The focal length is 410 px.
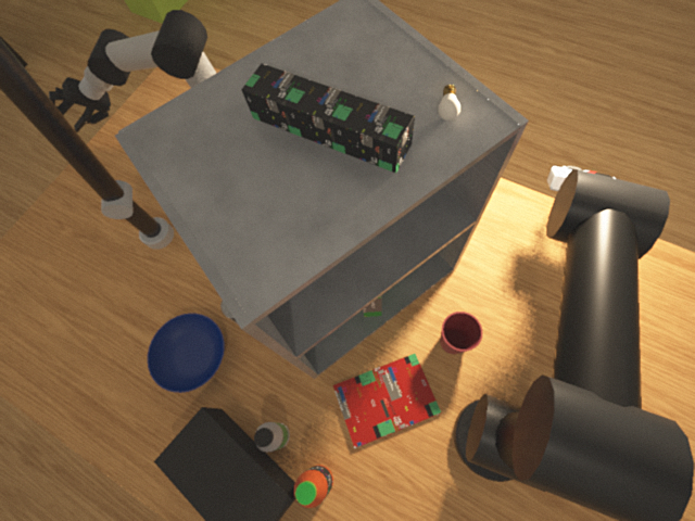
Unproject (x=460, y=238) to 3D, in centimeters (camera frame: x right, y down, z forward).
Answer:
(20.7, -4.1, 73.8)

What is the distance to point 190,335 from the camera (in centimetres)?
85.5

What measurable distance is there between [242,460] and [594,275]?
0.592m

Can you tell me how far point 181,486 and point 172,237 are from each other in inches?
20.76

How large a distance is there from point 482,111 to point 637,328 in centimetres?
29.1

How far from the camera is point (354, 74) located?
49.3cm

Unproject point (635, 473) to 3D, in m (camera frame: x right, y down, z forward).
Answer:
(0.239, 0.177, 0.336)

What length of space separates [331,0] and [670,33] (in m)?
1.658

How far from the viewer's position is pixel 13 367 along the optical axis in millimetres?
863

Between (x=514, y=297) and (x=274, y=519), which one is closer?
(x=274, y=519)

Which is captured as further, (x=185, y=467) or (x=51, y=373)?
(x=51, y=373)

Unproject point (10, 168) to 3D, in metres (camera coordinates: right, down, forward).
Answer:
(-1.582, -0.431, 1.901)

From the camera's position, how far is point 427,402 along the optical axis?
0.765 m

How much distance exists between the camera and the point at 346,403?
0.775 m

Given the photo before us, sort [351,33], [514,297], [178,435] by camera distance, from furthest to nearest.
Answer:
[514,297]
[178,435]
[351,33]

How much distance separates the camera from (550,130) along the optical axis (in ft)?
5.754

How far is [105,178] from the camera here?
2.371 ft

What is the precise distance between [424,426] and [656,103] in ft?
6.088

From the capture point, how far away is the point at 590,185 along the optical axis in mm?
534

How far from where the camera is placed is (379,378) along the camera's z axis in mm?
788

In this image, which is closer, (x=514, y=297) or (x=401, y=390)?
(x=401, y=390)

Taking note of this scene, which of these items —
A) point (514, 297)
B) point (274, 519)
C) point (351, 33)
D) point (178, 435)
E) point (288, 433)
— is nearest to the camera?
point (351, 33)

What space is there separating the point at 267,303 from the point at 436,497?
54.9 centimetres
